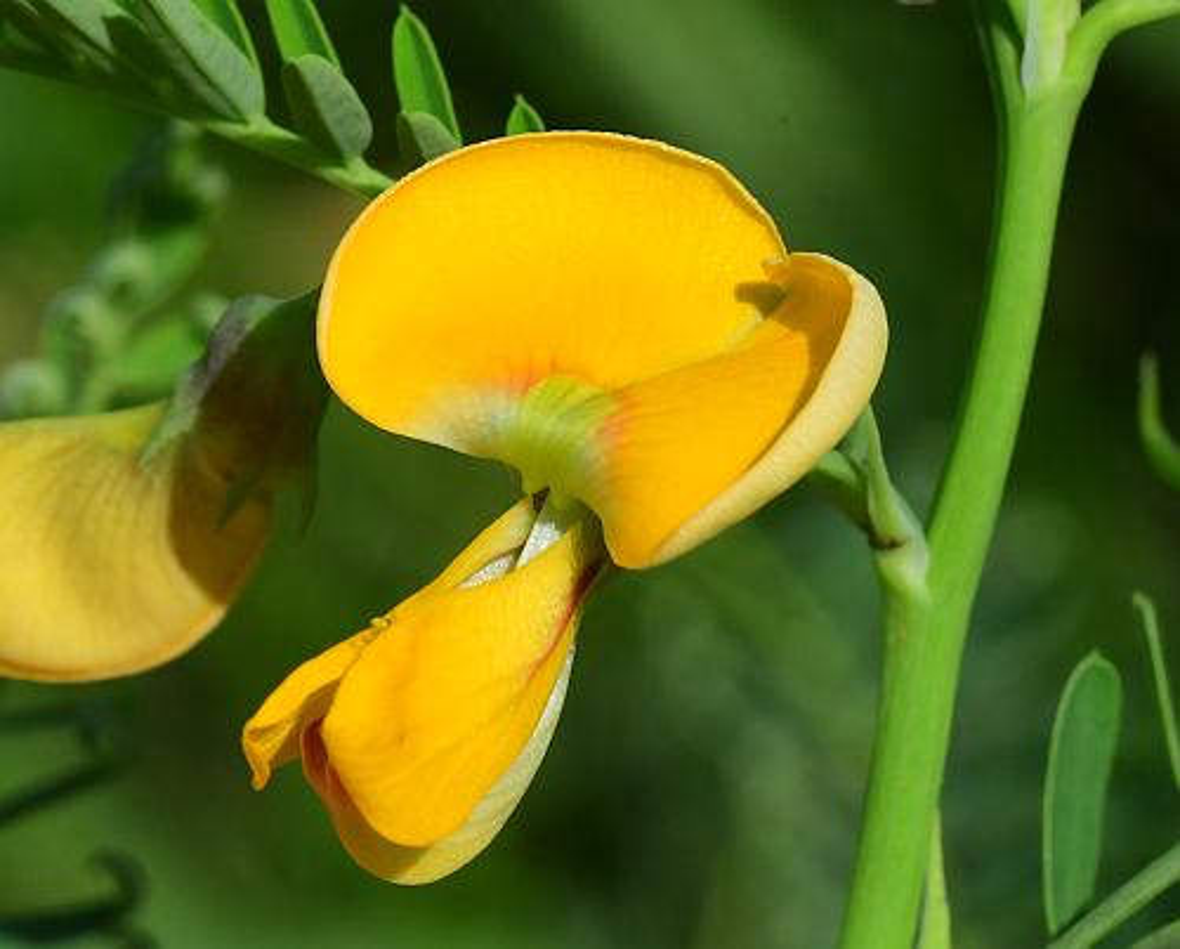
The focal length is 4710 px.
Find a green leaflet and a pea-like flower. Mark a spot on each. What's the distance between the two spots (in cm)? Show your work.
Green leaflet: pixel (1079, 787), depth ≈ 18.0 cm
Pea-like flower: pixel (591, 423), depth ≈ 16.5 cm
Gap in the image plane ≈ 2.3 cm
Depth gap = 18.0 - 16.5 = 1.5 cm
Straight-line distance = sqrt(gap in the image plane^2 + depth gap^2) = sqrt(2.3^2 + 1.5^2) = 2.7 cm
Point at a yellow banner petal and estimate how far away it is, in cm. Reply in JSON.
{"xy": [536, 279], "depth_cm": 16.3}
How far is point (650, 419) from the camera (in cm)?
16.2
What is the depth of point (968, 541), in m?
0.169
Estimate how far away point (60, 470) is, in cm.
18.1
